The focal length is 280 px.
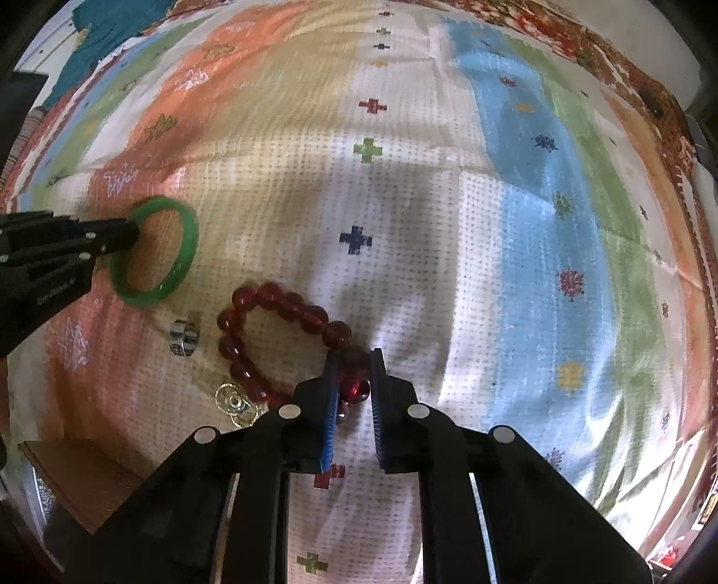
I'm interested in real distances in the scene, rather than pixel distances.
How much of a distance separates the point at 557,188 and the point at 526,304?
0.331 feet

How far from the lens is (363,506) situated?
102 millimetres

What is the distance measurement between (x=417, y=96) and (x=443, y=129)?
0.041m

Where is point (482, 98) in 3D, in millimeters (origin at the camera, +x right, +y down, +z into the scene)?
(109, -172, 179)

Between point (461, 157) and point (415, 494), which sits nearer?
point (415, 494)

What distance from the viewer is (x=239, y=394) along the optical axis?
4.71 inches

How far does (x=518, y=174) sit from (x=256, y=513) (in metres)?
0.213

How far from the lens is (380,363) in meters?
0.109

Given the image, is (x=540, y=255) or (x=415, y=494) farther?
(x=540, y=255)

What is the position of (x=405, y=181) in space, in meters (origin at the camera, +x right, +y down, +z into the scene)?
(0.026, -0.063, 0.143)

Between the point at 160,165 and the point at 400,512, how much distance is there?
0.859ft

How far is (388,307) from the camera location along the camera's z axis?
130mm

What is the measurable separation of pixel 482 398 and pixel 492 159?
0.498ft

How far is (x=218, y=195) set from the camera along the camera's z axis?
144mm

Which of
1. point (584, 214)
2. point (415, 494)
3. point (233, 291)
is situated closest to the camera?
point (415, 494)

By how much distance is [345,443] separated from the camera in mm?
113

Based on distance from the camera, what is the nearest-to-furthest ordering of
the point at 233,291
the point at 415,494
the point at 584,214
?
the point at 415,494, the point at 233,291, the point at 584,214

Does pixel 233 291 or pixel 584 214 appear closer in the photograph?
pixel 233 291

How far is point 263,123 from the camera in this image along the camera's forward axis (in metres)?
0.152

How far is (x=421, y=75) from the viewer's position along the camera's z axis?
179 mm

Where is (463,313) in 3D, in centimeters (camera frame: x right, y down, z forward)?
(5.2, 1.0, 13.1)

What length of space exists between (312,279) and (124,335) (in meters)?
0.125

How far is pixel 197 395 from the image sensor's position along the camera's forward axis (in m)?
0.118
